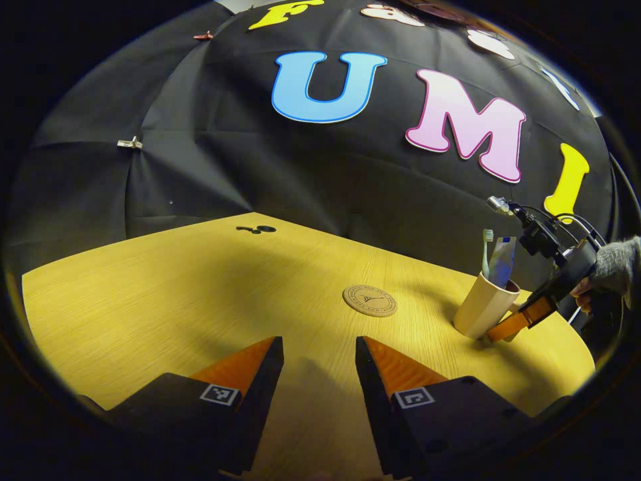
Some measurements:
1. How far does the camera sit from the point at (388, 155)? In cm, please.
49.3 cm
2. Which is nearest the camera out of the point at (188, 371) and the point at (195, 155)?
the point at (188, 371)
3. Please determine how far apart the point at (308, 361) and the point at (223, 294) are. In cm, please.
15.0 cm
